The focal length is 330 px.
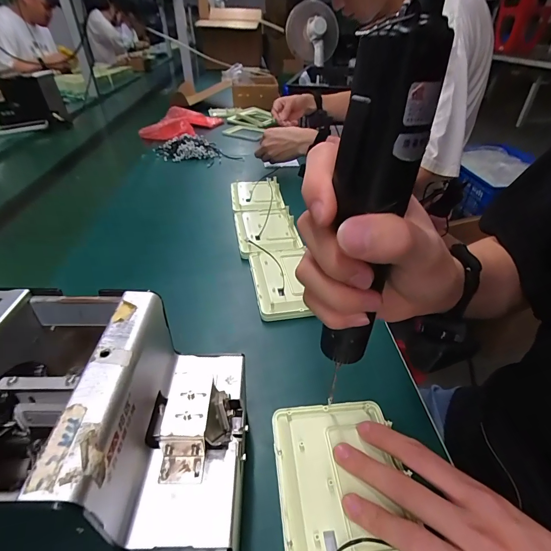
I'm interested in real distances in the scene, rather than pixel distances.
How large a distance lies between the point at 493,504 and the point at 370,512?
0.262 feet

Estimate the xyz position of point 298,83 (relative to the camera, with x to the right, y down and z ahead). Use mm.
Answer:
(92, -755, 1286)

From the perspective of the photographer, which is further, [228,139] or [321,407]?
[228,139]

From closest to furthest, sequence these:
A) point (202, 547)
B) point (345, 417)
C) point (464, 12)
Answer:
point (202, 547) < point (345, 417) < point (464, 12)

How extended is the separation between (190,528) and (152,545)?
0.019 meters

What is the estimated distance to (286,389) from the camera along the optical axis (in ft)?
1.074

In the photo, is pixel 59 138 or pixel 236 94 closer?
pixel 59 138

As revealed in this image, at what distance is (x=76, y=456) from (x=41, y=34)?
2.816 metres

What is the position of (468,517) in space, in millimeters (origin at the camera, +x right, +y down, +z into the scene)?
(124, 155, 209)

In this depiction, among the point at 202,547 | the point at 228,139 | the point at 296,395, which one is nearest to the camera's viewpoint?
the point at 202,547

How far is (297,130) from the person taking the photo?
2.220ft

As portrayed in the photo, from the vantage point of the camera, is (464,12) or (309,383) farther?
(464,12)

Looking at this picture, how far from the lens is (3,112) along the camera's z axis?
1.064 meters

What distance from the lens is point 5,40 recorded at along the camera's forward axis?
6.204 feet

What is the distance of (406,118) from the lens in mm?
140

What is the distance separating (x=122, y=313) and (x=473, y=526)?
0.257 meters

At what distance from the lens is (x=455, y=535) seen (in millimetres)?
204

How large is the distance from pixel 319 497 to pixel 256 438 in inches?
2.90

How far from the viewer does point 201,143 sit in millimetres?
869

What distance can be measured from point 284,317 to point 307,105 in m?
0.804

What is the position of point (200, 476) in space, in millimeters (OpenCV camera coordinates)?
(-44, 118, 192)

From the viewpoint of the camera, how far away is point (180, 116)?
1.023m

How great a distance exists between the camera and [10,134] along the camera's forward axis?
3.294 feet
